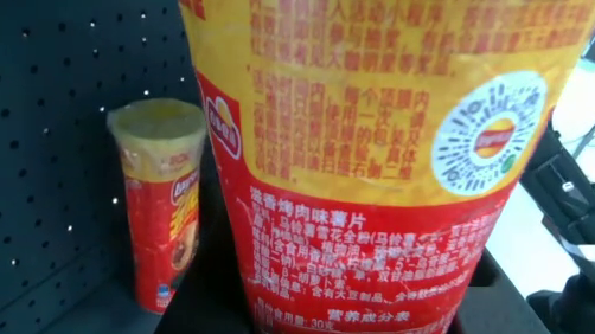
more distant of the spot at pixel column 37, row 89 / the spot at pixel column 128, row 243 = The spot at pixel column 128, row 243
the spot at pixel column 107, row 47 vs the spot at pixel column 167, row 19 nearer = The spot at pixel column 107, row 47
nearer of the spot at pixel column 138, row 53 and the spot at pixel column 126, row 252 = The spot at pixel column 138, row 53
the spot at pixel column 51, row 172 distance to camera = 30.9 cm
point-to-point distance the spot at pixel column 128, row 243–the spot at pixel column 138, row 53 = 19.9 cm
